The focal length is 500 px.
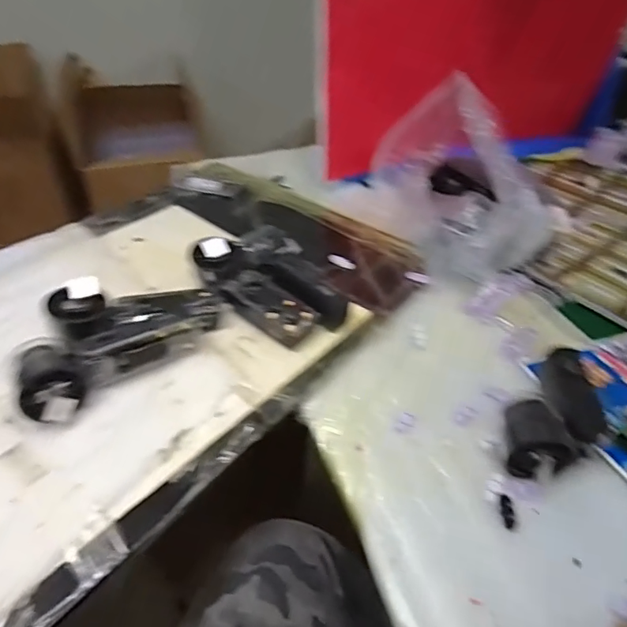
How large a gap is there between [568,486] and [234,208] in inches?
22.57

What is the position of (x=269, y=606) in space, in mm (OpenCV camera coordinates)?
(-39, 259, 440)

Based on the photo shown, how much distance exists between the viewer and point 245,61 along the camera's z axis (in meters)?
1.91

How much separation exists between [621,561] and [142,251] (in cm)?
60.5

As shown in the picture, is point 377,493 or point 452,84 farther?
point 452,84

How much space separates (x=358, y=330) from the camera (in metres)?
0.54

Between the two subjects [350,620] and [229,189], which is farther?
[229,189]

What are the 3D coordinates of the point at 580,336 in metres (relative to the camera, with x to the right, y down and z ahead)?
(0.310, 0.026, 0.579)

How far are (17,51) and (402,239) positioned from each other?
1543 millimetres

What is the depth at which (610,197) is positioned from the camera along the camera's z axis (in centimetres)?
89.6

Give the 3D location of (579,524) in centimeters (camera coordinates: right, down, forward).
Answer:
(20.9, 16.6, 39.2)

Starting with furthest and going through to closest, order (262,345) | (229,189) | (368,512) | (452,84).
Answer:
(229,189)
(452,84)
(262,345)
(368,512)

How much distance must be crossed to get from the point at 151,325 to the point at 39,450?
0.14 metres

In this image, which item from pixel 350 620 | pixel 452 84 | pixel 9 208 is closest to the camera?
pixel 350 620

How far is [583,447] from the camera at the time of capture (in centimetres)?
43.6

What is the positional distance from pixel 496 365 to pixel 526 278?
184 millimetres

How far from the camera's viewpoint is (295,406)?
0.47 m

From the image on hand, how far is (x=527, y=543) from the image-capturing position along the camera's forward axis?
0.38 m

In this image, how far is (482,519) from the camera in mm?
399

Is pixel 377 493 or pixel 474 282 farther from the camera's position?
pixel 474 282

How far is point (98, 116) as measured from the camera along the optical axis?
1624 millimetres

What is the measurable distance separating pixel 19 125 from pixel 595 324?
1.41m

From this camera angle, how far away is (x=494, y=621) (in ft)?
1.13
